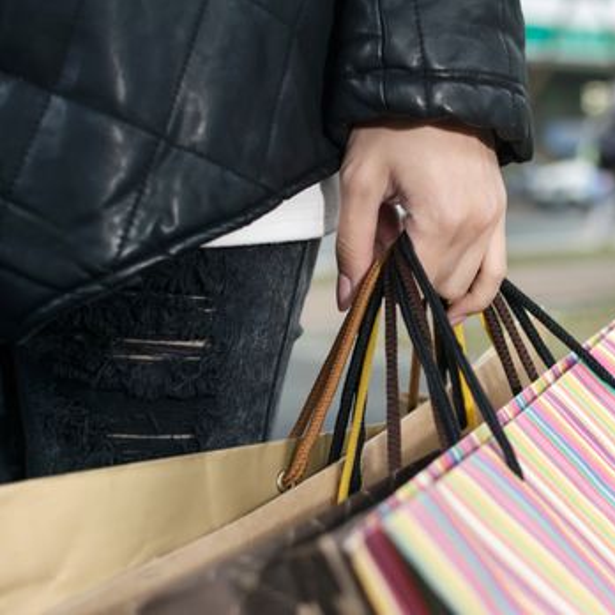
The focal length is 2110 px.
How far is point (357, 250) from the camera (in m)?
1.60
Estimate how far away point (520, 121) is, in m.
1.63
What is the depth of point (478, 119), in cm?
159.2
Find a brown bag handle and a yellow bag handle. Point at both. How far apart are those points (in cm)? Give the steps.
Brown bag handle: at (327, 382), depth ≈ 156.1 cm
Yellow bag handle: at (357, 417), depth ≈ 149.6 cm
Offset in the image plane ≈ 3.4 cm
Depth offset = 156.1 - 149.6 = 6.5 cm
Straight-line distance = √(offset in the image plane² + depth offset²) = √(3.4² + 6.5²) = 7.3 cm
